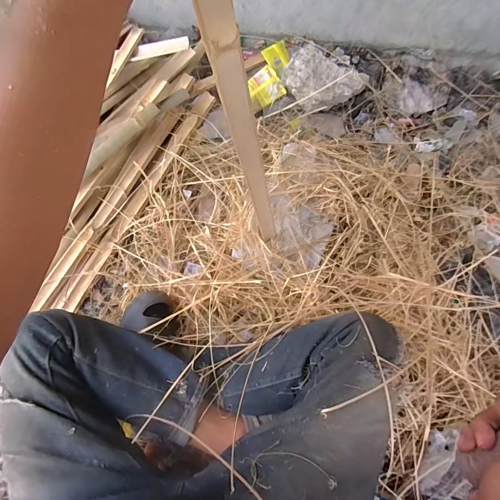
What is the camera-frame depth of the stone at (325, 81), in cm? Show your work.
Edges: (291, 56), (359, 93)
Actual size across the line of sight ≈ 23.5 cm
Size in the image = sqrt((359 - 291)^2 + (93 - 56)^2) = 77 px
Focal length ≈ 310 px
Distance from the camera = focal length * actual size / size in the image = 310 * 23.5 / 77 = 94.6 cm
